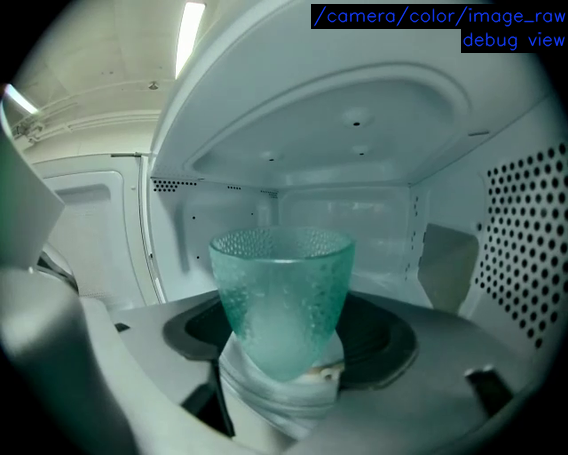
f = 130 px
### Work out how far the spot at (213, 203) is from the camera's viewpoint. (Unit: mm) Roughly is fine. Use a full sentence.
Relative to the camera, the spot at (213, 203) sits at a depth of 201 millimeters.

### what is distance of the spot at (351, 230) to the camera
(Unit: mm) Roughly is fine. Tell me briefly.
The depth at the spot at (351, 230) is 242 millimeters.

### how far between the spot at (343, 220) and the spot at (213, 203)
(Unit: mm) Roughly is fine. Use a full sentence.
The spot at (343, 220) and the spot at (213, 203) are 237 millimeters apart.

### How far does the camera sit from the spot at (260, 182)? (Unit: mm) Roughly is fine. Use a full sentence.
From the viewpoint of this photo, the spot at (260, 182) is 242 millimeters away.

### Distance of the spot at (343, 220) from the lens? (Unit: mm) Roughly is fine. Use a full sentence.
The spot at (343, 220) lies at roughly 251 millimeters from the camera.

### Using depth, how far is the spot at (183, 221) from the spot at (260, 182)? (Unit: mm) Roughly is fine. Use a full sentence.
In the real scene, the spot at (183, 221) and the spot at (260, 182) are separated by 146 millimeters, point to point.

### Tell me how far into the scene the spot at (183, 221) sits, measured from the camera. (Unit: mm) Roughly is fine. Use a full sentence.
The estimated depth of the spot at (183, 221) from the camera is 159 millimeters.

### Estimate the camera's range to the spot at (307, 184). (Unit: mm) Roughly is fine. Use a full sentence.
The range from the camera to the spot at (307, 184) is 246 millimeters.

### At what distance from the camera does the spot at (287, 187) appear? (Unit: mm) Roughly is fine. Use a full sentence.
The camera's distance to the spot at (287, 187) comes out to 278 millimeters.

